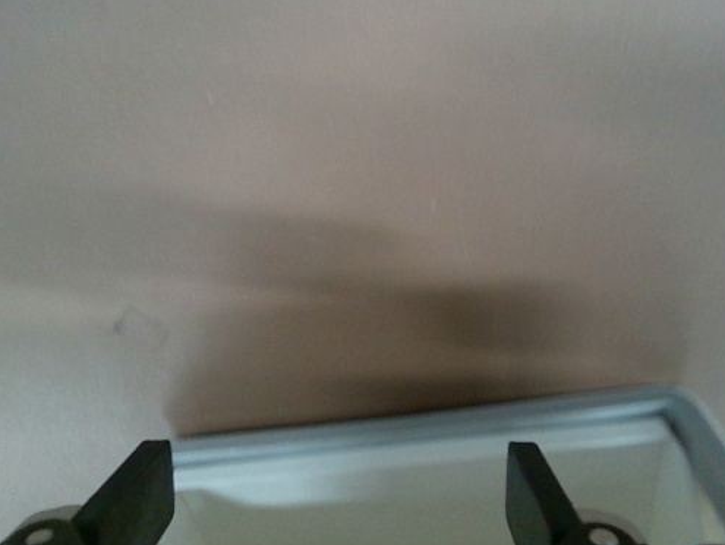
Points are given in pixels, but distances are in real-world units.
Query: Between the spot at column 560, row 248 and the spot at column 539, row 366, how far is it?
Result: 6.7cm
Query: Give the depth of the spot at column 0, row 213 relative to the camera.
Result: 24.6cm
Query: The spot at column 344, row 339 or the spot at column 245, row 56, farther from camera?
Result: The spot at column 344, row 339
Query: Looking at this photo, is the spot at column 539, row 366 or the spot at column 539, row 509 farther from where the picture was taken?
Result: The spot at column 539, row 366
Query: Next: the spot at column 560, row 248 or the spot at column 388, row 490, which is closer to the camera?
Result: The spot at column 560, row 248
